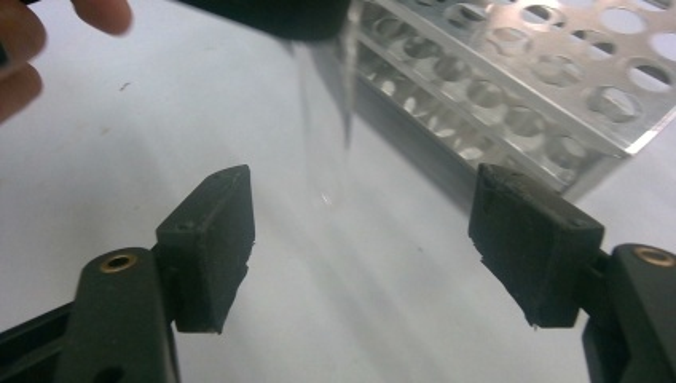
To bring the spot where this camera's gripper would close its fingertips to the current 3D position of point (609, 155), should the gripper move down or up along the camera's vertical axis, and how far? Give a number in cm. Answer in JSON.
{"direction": "up", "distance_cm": 1.9}

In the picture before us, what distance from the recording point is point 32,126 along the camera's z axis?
232 mm

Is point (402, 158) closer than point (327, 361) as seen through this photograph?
No

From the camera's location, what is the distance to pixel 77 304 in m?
0.058

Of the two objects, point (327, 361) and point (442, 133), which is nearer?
point (327, 361)

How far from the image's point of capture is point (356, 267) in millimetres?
176

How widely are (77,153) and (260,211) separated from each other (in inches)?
5.11

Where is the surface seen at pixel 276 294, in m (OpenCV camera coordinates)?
(-0.030, 0.051, 0.171)

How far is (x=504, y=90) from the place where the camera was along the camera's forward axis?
16.2 cm

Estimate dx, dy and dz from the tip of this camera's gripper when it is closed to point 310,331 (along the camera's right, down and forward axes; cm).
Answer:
(-2.2, 5.9, 4.9)

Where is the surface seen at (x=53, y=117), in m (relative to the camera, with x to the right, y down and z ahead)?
(-0.195, -0.051, 0.235)

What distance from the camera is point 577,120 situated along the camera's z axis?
12.5 cm

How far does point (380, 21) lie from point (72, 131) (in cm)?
21.1

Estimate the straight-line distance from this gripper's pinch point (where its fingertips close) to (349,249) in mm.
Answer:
72

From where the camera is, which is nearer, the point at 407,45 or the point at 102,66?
the point at 407,45

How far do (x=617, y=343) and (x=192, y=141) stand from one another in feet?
0.728

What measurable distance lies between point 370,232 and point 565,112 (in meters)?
0.102

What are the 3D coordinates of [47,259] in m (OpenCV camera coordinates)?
(-0.155, 0.036, 0.184)

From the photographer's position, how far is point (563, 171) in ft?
0.479

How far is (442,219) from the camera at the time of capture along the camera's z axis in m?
0.187

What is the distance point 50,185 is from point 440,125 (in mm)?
235

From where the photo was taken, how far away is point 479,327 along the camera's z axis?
0.159 meters

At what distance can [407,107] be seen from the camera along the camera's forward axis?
0.210 meters

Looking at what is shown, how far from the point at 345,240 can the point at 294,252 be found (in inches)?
1.08

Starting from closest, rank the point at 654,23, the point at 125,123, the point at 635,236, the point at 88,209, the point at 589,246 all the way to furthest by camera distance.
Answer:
the point at 589,246 < the point at 654,23 < the point at 635,236 < the point at 88,209 < the point at 125,123

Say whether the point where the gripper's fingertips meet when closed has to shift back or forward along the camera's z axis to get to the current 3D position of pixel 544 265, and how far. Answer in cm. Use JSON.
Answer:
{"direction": "back", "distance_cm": 3.8}

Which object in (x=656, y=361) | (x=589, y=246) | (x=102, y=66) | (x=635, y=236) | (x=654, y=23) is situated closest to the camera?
(x=656, y=361)
